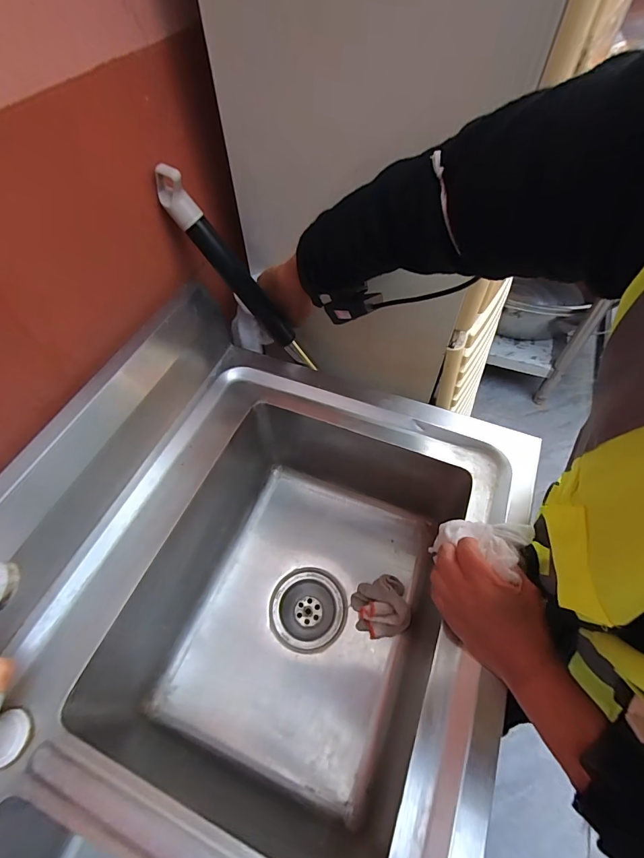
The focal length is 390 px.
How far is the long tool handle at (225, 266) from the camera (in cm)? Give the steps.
Edges: (156, 165), (301, 364)
True span: about 32.5 cm
Span in the image = sqrt((301 - 156)^2 + (364 - 165)^2) = 246 px
Distance = focal length * true span / span in the image = 390 * 32.5 / 246 = 51.5 cm
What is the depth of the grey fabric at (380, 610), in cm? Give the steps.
Edges: (381, 575), (381, 638)
True span: about 9.1 cm
Span in the image = 638 - 575 = 63 px
Distance = focal length * true span / span in the image = 390 * 9.1 / 63 = 56.3 cm
